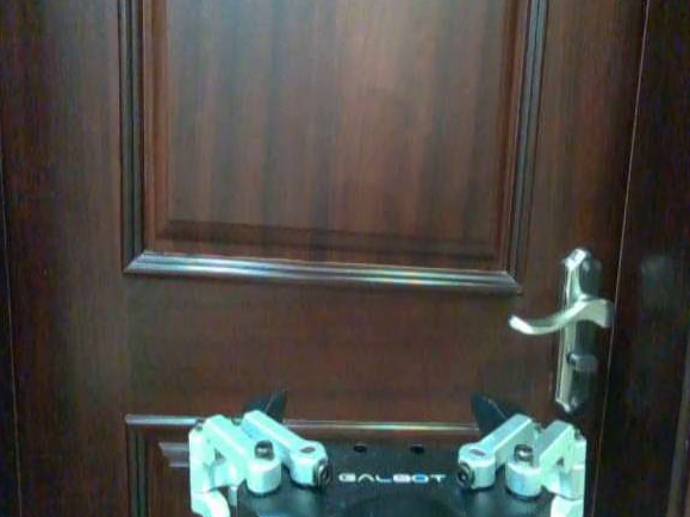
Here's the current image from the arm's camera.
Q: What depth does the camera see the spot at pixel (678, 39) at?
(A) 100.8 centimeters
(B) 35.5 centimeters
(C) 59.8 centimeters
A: (B) 35.5 centimeters
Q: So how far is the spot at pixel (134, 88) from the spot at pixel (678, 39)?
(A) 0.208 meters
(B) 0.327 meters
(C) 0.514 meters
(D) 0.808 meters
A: (C) 0.514 meters
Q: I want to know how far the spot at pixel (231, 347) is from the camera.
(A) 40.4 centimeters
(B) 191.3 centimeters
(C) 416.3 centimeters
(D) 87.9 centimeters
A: (A) 40.4 centimeters
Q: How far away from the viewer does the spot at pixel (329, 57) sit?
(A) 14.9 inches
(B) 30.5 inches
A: (A) 14.9 inches
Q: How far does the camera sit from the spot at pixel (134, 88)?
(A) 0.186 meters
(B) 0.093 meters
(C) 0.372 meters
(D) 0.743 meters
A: (C) 0.372 meters
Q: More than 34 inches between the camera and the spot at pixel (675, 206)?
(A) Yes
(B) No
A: (B) No
